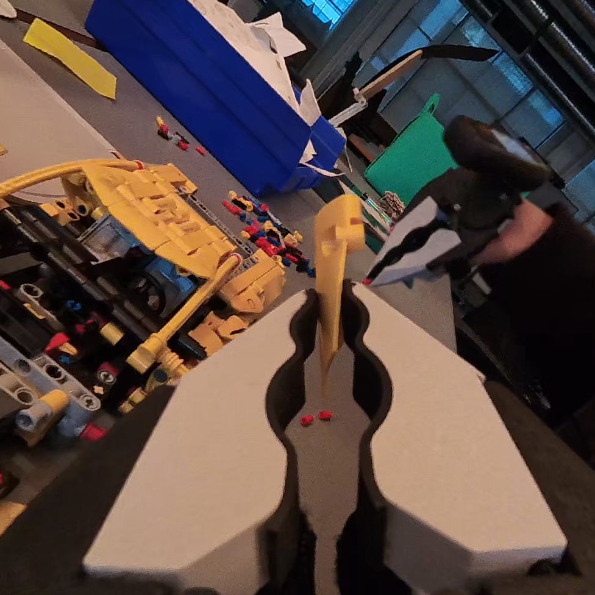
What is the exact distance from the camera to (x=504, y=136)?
16.03 inches

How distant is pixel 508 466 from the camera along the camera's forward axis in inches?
2.89

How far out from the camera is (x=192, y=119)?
585 mm

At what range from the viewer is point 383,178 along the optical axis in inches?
59.10

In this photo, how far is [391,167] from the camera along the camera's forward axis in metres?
1.489

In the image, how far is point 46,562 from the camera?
0.064 metres

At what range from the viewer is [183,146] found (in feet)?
1.732

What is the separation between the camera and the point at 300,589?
21.1 cm

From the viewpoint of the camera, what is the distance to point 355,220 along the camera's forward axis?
14.0 centimetres
